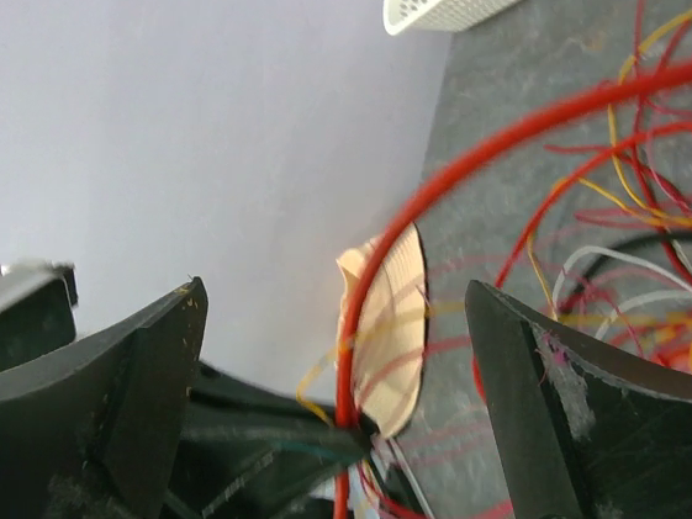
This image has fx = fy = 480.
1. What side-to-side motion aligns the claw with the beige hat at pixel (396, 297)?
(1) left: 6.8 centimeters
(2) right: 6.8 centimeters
2
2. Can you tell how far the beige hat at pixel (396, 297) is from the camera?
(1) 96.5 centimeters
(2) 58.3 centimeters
2
